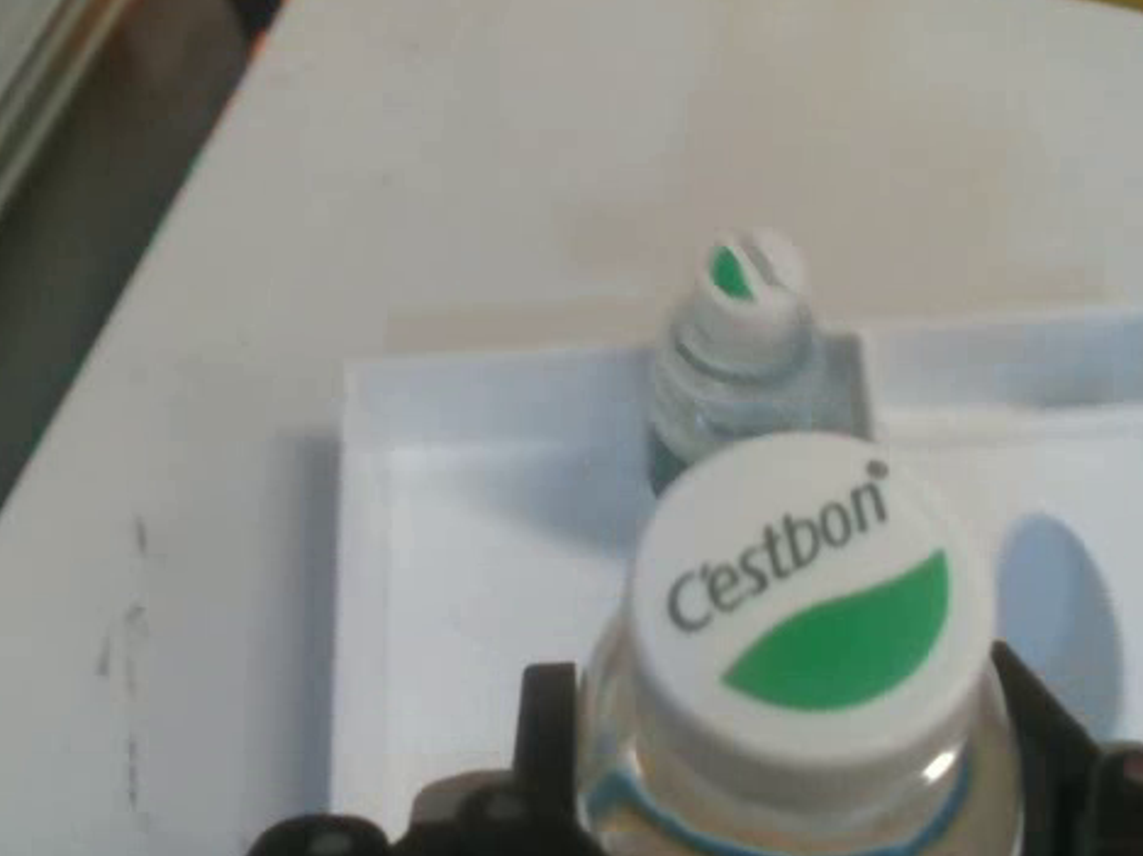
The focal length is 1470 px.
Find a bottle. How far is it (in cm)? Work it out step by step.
Position in the image: (739, 352)
Opposite edges: (652, 374), (818, 334)
Size in the image = √((818 − 652)² + (374 − 334)²) = 171 px
Actual size ≈ 5.6 cm
Distance = focal length × actual size ÷ size in the image = 1470 × 5.6 ÷ 171 = 48.1 cm
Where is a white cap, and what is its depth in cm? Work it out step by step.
Position in the image: (810, 601)
Opposite edges: (811, 435), (811, 810)
Size in the image = 810 − 435 = 375 px
Actual size ≈ 3.8 cm
Distance = focal length × actual size ÷ size in the image = 1470 × 3.8 ÷ 375 = 14.9 cm
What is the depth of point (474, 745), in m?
0.574
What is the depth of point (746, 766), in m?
0.140
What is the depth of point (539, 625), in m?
0.591
